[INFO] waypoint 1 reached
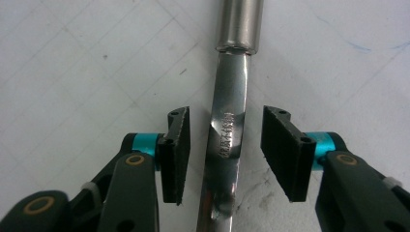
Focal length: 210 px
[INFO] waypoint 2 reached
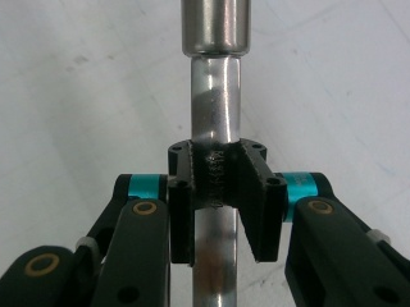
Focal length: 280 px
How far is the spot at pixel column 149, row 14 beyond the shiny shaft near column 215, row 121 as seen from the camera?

9.0 centimeters.

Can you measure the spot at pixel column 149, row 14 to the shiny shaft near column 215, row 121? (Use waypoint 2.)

13.2 centimeters.

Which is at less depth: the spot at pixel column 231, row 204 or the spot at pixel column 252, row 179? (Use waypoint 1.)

The spot at pixel column 231, row 204.

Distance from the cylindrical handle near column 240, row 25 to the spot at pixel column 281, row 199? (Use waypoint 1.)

9.2 centimeters.

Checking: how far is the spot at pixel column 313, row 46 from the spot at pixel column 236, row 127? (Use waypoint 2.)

12.8 centimeters.

